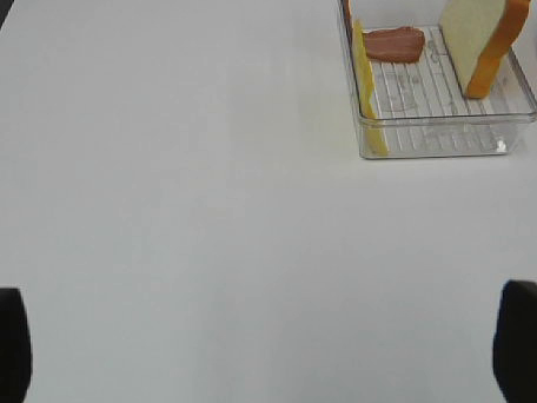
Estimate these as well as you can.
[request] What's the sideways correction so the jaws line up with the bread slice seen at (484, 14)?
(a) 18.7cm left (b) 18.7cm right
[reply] b
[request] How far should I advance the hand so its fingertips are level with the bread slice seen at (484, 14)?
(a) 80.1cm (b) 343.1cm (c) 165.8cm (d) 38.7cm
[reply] d
